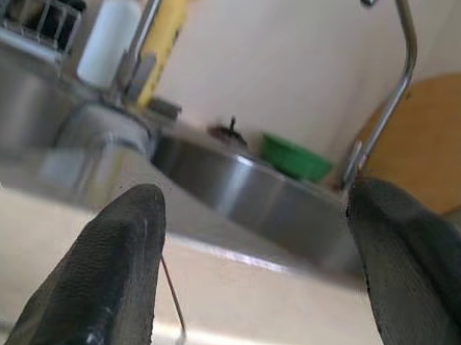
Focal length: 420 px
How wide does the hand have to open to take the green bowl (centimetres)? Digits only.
5.2
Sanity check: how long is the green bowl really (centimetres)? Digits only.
11.8
